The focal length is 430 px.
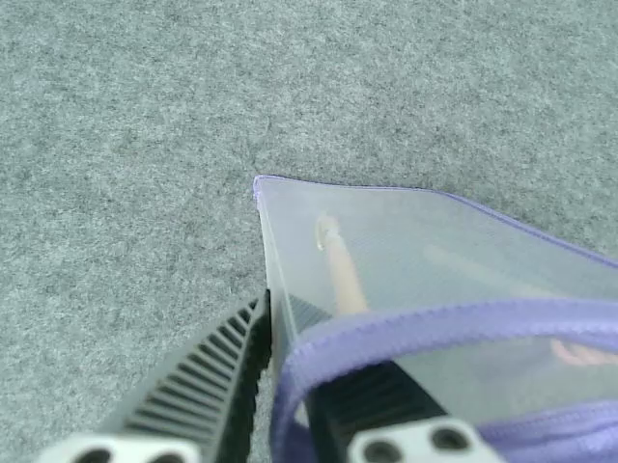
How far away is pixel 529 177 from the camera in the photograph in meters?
0.315

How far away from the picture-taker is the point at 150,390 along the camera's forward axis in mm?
89

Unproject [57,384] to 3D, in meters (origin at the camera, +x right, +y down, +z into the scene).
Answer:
(-0.142, 0.086, 0.248)

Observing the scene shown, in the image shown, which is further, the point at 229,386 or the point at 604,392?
the point at 604,392

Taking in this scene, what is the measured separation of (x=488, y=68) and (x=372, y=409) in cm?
31.7

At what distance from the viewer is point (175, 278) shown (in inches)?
10.56

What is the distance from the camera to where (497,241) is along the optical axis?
0.277 metres

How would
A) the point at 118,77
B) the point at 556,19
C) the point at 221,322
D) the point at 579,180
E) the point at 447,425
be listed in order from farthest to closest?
1. the point at 556,19
2. the point at 579,180
3. the point at 118,77
4. the point at 221,322
5. the point at 447,425

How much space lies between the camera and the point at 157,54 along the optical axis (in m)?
0.301

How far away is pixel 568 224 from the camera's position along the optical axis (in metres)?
0.310

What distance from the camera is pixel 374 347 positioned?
0.301ft

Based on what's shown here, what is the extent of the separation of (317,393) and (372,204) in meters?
0.196

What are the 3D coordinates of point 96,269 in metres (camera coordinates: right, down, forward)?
(-0.127, 0.023, 0.264)

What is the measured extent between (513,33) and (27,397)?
16.33 inches

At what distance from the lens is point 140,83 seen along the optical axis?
29.4cm

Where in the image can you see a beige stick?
(340, 275)

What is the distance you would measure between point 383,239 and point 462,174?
0.316 feet

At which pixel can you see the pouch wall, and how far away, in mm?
(415,261), 246 mm

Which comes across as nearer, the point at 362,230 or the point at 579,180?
the point at 362,230
